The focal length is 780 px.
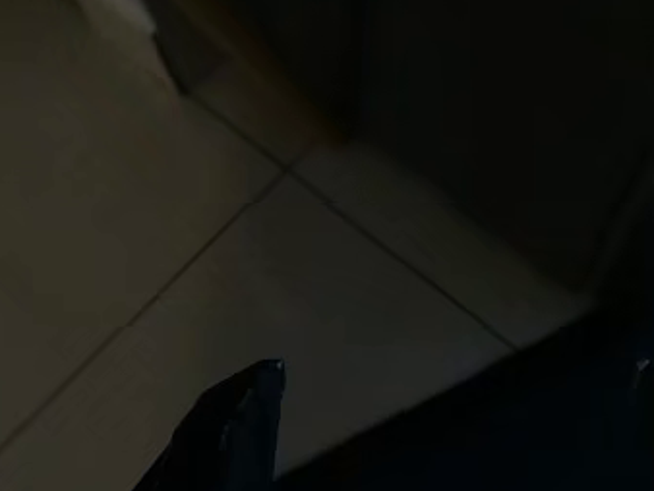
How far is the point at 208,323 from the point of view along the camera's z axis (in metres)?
0.85

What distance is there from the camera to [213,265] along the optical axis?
2.874 ft

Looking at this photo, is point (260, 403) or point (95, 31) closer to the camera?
point (260, 403)

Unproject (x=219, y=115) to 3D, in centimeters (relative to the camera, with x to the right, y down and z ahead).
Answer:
(-12.3, -15.3, 94.8)

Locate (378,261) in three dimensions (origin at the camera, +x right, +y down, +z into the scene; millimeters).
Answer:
(59, 19, 847)

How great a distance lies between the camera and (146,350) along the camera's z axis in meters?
0.85

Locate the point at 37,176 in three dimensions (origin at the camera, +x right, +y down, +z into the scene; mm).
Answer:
(-336, -79, 953)

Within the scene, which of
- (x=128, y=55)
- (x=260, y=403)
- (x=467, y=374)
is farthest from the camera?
(x=128, y=55)

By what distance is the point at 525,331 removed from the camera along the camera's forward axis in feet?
2.60

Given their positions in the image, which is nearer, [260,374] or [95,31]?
[260,374]

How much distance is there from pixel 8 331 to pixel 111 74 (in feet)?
1.09

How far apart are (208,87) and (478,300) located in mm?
420

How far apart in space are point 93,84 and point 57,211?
0.556 feet

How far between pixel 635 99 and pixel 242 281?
1.646 feet

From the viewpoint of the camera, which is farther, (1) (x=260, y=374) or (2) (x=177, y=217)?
(2) (x=177, y=217)

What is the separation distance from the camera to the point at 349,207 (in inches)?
34.43

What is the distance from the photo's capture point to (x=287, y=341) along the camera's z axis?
0.83m

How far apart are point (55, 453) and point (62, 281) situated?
19.1 centimetres

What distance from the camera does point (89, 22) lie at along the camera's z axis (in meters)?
1.03

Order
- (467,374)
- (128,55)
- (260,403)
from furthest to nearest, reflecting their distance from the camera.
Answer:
(128,55) > (467,374) > (260,403)

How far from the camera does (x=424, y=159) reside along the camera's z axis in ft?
2.71

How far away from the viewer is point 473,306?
81.2 centimetres

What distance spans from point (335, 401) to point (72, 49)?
1.838 ft
